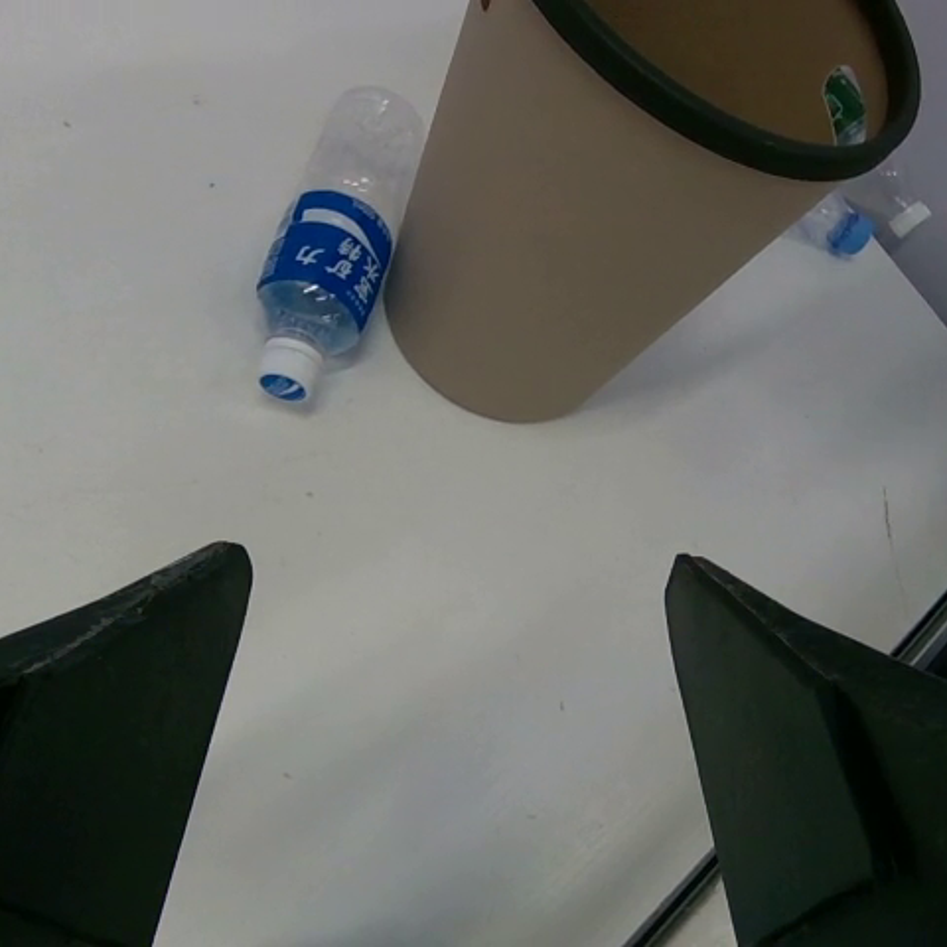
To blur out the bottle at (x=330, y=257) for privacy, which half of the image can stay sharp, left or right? right
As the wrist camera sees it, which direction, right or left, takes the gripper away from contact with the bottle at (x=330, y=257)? right
